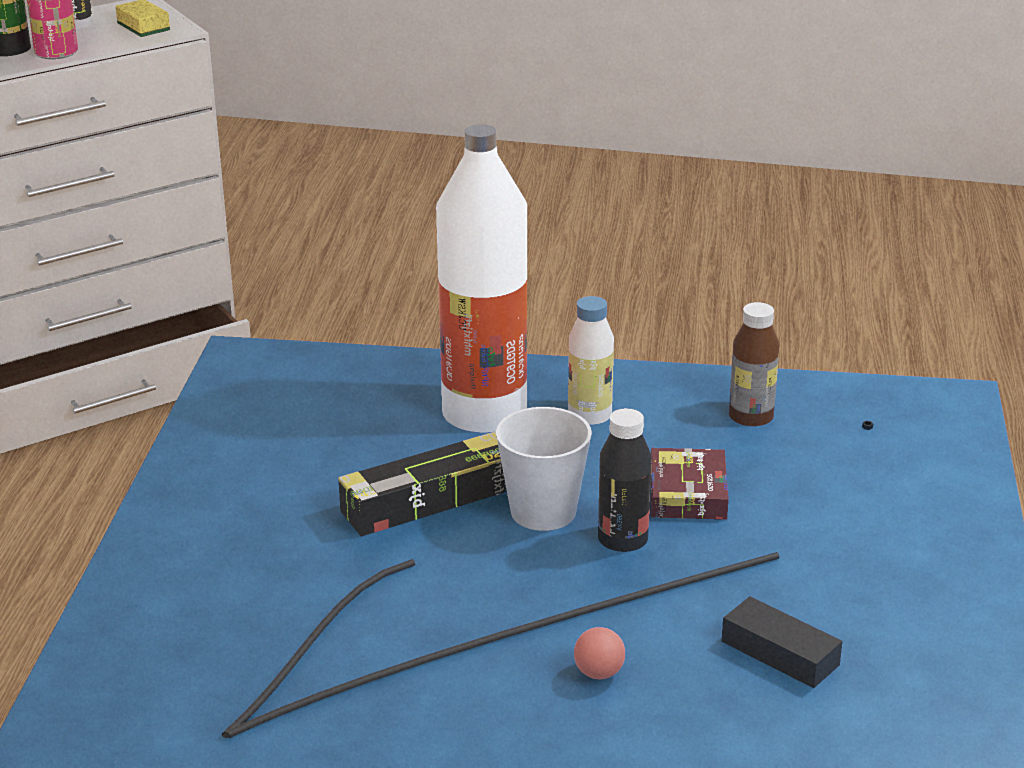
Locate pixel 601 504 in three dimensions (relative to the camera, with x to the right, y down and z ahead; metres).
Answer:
(0.082, 0.110, 1.694)

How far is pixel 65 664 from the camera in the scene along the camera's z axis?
61.88 inches

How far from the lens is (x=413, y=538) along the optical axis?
1725 millimetres

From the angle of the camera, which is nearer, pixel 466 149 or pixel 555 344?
pixel 466 149

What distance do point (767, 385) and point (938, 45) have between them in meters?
2.496

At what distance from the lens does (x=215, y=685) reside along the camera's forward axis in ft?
5.076

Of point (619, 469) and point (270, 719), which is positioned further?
point (619, 469)

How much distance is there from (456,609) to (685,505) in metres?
0.252

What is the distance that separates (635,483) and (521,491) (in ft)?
0.366

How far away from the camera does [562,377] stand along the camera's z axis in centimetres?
197.4

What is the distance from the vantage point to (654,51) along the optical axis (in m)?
4.299

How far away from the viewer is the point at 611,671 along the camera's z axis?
5.028 feet

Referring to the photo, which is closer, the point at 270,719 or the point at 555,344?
the point at 270,719

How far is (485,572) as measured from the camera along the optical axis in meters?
1.679

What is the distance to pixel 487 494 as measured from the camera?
1778mm

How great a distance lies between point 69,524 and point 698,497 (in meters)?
1.677

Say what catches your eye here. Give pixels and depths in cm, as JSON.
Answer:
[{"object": "box", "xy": [689, 483], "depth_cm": 175.7}]

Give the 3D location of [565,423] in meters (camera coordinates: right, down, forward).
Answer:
(0.050, 0.037, 1.749)
